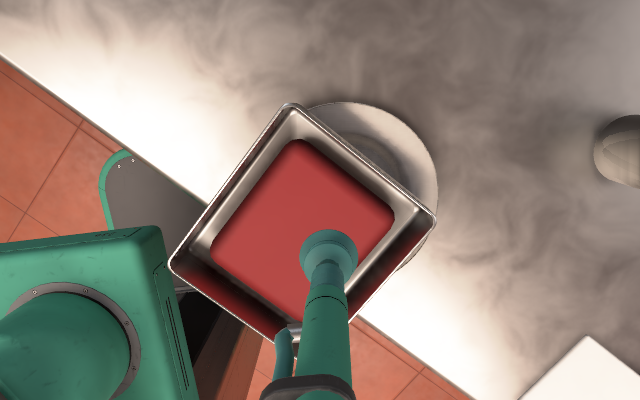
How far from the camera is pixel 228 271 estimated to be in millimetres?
374

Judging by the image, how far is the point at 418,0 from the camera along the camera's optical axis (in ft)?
1.197

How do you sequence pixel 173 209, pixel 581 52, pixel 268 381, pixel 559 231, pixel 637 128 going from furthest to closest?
pixel 268 381 → pixel 173 209 → pixel 559 231 → pixel 581 52 → pixel 637 128

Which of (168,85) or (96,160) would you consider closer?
(168,85)

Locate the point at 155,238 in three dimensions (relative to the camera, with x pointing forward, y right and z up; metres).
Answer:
(0.528, -0.212, -0.050)

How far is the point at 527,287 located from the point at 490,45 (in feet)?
0.801

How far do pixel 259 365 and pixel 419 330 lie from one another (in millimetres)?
1118

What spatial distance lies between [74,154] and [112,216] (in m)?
0.376

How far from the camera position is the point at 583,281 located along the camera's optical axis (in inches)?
16.60

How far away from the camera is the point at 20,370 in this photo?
0.395 m

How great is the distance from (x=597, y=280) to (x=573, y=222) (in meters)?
0.070

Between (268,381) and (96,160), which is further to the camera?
(268,381)

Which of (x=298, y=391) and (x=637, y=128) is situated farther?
(x=637, y=128)

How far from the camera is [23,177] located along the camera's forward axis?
50.63 inches

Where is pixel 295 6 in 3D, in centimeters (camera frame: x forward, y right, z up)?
(36.8, -2.2, 17.4)

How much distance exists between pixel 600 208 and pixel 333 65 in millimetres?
296

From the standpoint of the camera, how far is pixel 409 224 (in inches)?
15.16

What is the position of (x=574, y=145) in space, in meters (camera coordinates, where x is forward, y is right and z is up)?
(0.391, 0.242, 0.052)

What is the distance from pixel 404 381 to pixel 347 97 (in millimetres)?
1292

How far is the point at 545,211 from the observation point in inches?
15.98

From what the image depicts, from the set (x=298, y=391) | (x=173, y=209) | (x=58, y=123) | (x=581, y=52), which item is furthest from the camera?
(x=58, y=123)

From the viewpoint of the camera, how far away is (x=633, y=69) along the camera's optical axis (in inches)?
14.72

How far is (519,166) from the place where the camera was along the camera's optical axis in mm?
396
